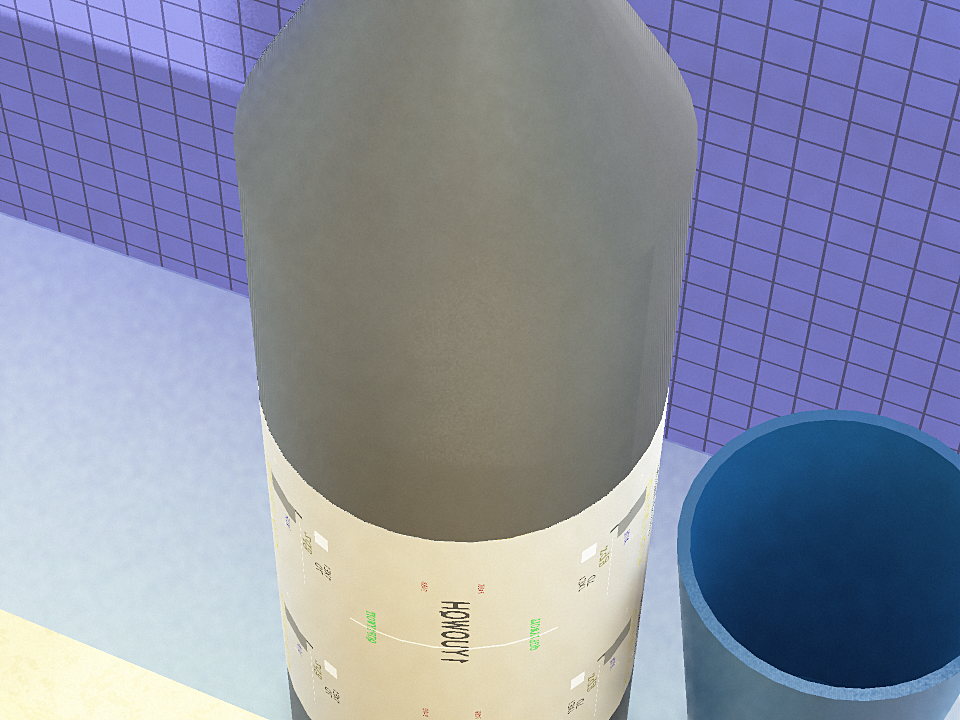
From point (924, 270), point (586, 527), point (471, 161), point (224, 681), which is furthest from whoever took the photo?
point (924, 270)

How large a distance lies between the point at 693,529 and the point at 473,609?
68 mm

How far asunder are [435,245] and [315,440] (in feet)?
0.244

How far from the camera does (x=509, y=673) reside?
22.73 inches

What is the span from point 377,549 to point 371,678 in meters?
0.058

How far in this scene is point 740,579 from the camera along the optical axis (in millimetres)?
645

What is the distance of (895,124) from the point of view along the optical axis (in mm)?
793

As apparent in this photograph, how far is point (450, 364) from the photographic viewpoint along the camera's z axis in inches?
18.82

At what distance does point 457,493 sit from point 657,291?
5.9 centimetres

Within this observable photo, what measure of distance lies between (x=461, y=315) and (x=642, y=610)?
9.93 inches

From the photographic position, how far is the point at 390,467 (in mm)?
511

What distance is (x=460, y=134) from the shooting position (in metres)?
0.450

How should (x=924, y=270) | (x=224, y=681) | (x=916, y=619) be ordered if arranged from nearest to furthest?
(x=916, y=619) < (x=224, y=681) < (x=924, y=270)

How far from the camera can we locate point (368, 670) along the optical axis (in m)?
0.584

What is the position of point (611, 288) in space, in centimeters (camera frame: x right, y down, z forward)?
(2.4, -1.3, 47.4)

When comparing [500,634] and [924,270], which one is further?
[924,270]

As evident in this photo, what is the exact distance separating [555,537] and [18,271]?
282 millimetres

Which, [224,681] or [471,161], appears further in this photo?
[224,681]

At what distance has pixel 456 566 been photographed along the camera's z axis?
53.7 centimetres

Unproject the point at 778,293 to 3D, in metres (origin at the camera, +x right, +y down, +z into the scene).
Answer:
(0.101, -0.023, 0.881)

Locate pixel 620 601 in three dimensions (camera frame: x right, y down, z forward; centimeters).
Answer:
(3.2, 5.5, 58.6)

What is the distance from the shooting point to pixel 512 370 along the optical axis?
481 millimetres
